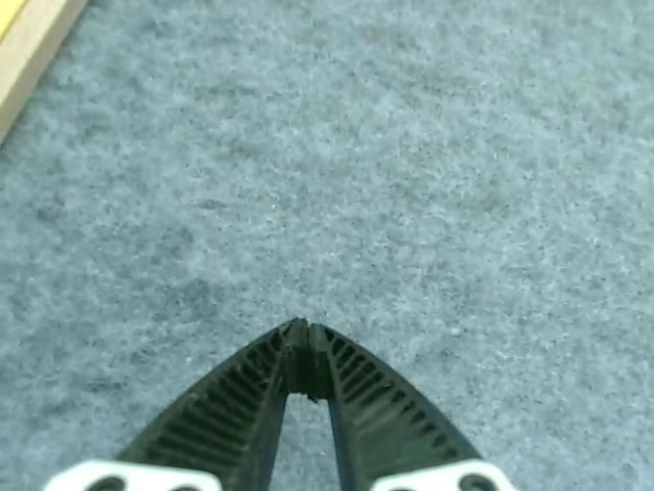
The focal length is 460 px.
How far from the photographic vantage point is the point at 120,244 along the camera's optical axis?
0.135m

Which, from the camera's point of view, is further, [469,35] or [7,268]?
[469,35]

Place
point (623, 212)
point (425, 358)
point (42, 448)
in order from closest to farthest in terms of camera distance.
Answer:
point (42, 448) < point (425, 358) < point (623, 212)

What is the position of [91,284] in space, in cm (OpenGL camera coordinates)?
(-7.0, -1.1, -13.2)

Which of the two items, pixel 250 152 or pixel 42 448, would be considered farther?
pixel 250 152

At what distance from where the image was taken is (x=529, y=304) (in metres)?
0.158

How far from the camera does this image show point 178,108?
0.483 feet

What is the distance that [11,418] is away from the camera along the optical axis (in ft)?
0.397

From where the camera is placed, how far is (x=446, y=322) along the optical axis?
151mm

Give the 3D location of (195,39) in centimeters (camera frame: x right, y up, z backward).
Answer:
(-4.7, 6.8, -15.4)

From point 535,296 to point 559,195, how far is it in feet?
0.129

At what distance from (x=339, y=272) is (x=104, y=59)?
0.328 feet

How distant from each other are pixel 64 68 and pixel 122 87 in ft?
0.059

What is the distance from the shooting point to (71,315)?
129 mm

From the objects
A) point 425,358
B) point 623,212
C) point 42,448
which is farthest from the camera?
point 623,212

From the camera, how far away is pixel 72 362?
0.415ft

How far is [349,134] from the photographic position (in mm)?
158

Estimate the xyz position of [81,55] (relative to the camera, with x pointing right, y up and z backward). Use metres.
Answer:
(-0.081, 0.060, -0.145)

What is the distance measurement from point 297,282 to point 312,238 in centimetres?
1.5

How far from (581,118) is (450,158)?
60 millimetres

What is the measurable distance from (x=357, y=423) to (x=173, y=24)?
0.454 ft

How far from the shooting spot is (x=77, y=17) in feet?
0.483
